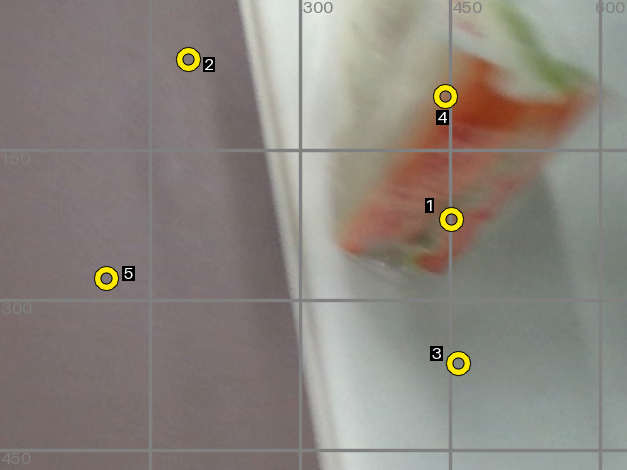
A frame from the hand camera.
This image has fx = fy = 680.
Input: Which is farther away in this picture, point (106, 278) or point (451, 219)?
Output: point (106, 278)
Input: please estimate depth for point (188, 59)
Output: 288 millimetres
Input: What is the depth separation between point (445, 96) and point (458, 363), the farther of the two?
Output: 89 millimetres
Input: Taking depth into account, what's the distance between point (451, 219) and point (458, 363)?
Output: 71 millimetres
